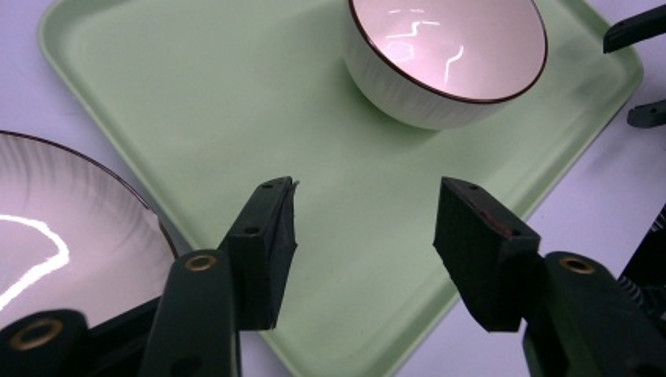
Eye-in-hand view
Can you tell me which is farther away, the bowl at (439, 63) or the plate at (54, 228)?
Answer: the bowl
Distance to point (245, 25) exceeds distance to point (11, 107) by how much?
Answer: Looks like 5.0 cm.
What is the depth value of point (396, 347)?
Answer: 17.7 cm, roughly.
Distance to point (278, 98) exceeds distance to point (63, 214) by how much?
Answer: Around 5.7 cm, I think.
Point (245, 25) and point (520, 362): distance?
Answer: I get 26.6 cm.
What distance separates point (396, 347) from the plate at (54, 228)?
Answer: Around 17.3 cm, point to point.
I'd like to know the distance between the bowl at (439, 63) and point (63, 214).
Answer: I'd say 23.1 cm.
